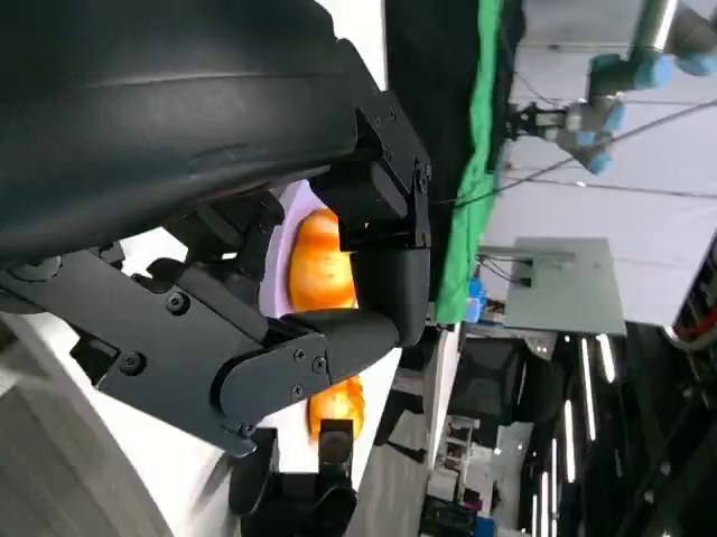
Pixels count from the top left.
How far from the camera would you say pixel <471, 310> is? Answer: 153.2 cm
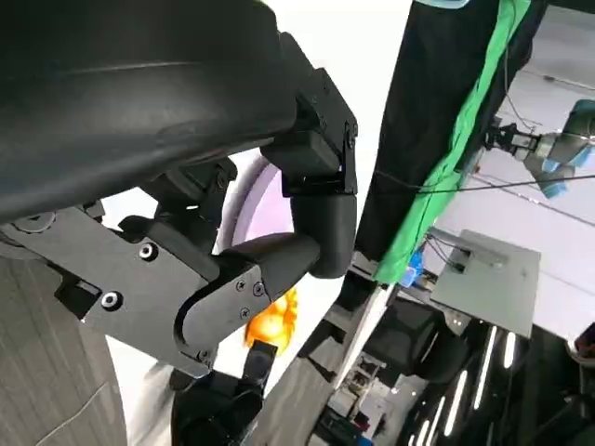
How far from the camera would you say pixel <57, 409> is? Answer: 118.3 cm
